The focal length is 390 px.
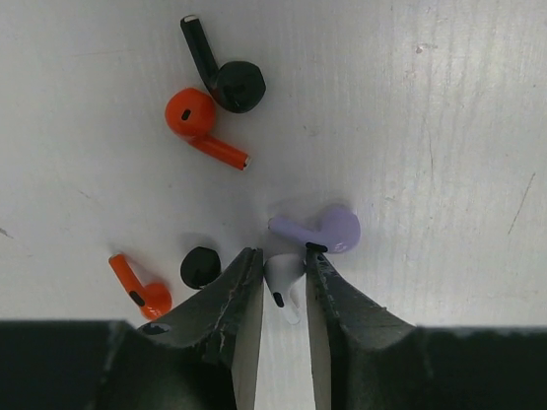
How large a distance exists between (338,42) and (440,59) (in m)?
0.031

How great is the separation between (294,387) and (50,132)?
5.93 inches

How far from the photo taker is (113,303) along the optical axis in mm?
172

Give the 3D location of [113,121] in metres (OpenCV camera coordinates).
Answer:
(-0.056, -0.029, 0.136)

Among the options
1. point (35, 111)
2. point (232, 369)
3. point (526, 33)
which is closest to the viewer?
point (232, 369)

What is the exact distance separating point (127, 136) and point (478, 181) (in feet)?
0.405

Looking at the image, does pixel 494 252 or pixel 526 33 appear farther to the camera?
pixel 494 252

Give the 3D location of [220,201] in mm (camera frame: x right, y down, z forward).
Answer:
(-20, -1, 145)

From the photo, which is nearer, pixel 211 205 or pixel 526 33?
pixel 526 33

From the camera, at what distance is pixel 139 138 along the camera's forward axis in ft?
0.452

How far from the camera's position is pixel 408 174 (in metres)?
0.132

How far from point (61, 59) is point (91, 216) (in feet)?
0.191

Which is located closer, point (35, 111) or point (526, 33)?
point (526, 33)

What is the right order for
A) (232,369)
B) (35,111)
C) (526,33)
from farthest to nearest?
(35,111) → (526,33) → (232,369)

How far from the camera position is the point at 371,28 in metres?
0.115

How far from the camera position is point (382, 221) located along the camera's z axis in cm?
14.1

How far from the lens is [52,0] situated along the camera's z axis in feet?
0.399

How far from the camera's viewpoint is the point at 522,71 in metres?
0.115

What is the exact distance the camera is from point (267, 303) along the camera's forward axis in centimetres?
16.2

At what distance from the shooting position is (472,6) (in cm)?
10.9

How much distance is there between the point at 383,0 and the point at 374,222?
0.072 meters

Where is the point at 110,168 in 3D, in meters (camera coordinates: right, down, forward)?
(-0.060, -0.014, 0.144)

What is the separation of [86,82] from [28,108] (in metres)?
0.026
